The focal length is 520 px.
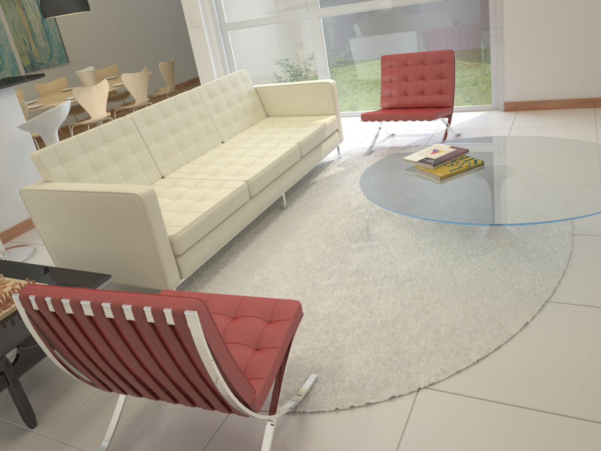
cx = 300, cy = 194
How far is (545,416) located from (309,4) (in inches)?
201

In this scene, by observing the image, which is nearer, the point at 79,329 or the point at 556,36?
the point at 79,329

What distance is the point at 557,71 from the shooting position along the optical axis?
508cm

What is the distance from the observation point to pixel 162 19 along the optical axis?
10.3 m

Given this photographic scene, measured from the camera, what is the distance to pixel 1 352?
6.78 feet

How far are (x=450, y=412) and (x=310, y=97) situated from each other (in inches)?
130

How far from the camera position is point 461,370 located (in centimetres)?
214

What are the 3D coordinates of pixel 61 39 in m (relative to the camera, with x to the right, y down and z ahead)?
(-3.80, -2.47, 8.27)

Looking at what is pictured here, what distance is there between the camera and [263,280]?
9.96 ft

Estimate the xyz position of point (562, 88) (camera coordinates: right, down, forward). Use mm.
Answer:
(2586, -1044, 5127)

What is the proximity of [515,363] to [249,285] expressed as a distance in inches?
58.5

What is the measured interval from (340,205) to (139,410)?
2089 millimetres

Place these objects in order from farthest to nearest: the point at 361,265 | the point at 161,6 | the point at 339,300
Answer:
1. the point at 161,6
2. the point at 361,265
3. the point at 339,300

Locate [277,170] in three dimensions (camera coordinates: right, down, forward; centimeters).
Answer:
(-17, -17, 375)

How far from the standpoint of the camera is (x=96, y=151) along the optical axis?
335 cm

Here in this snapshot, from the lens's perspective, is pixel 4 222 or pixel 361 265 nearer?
pixel 361 265

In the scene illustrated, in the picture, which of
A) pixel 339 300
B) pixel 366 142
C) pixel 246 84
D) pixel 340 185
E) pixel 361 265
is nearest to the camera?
pixel 339 300

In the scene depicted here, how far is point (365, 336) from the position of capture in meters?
2.43

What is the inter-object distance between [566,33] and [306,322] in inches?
158

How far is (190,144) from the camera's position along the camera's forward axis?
13.3 feet

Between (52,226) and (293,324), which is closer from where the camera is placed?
(293,324)

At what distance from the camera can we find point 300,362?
2.34 metres

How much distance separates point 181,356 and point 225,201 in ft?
5.65
